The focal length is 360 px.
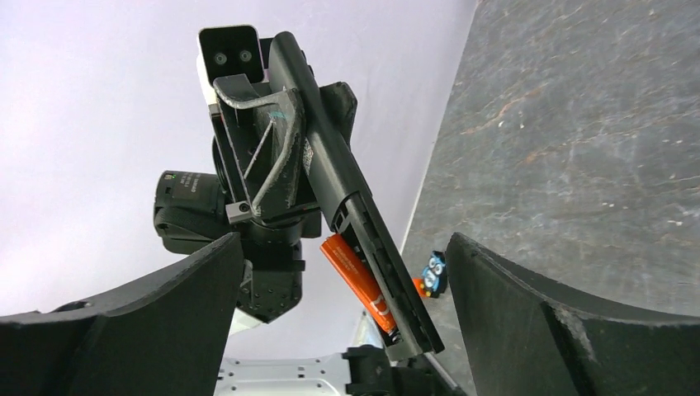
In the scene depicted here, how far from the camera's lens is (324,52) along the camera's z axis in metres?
0.717

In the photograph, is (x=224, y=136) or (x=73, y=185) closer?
(x=224, y=136)

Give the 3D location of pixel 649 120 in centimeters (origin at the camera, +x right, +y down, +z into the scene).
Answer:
(29.5, -7.8, 34.6)

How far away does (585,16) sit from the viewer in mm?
448

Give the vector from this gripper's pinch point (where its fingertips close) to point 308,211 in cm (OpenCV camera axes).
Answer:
(-2.3, -0.9, 7.1)

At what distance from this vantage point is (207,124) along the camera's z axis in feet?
2.237

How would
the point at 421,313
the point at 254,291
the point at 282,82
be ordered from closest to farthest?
the point at 421,313, the point at 282,82, the point at 254,291

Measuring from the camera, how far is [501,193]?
20.26 inches

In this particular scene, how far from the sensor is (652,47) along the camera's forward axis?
14.20 inches

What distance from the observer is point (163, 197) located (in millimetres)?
274

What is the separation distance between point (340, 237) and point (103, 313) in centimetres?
9.0

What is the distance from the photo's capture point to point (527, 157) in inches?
19.03

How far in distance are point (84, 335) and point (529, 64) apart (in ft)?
1.971

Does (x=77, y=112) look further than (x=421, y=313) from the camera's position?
Yes

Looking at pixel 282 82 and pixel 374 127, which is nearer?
pixel 282 82

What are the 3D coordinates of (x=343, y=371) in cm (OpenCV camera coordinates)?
(-0.6, 23.6, 48.6)

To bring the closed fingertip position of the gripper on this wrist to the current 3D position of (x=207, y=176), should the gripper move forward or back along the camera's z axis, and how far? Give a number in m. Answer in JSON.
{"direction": "forward", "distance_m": 0.139}

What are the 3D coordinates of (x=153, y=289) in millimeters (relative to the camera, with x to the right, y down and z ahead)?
(-48, 22, 86)

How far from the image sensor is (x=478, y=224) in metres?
0.544

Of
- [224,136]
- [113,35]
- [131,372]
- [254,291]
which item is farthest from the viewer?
[113,35]

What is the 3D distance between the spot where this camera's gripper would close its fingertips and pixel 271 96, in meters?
0.072

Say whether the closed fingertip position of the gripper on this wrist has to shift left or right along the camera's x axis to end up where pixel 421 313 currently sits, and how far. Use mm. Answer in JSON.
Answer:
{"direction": "right", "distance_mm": 26}

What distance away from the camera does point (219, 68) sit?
25.7 centimetres

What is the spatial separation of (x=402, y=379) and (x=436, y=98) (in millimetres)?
578

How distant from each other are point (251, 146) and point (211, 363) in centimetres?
13.3

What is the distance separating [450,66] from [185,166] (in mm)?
602

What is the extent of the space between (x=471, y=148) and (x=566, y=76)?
18.4 cm
